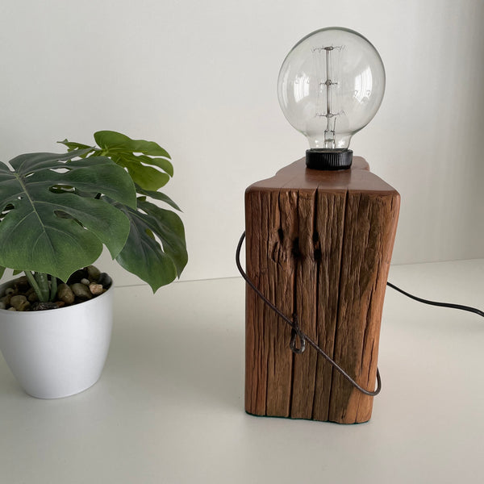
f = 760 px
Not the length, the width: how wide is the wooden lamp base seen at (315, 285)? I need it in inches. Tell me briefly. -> About 4.2 inches across.
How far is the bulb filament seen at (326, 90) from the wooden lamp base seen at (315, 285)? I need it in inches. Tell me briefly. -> They're about 7.1 inches apart.
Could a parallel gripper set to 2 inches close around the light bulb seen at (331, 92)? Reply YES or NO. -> NO.
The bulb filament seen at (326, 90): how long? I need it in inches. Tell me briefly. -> Probably 3.5 inches.
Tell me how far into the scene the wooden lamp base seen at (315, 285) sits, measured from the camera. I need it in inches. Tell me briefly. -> Maybe 23.6 inches.
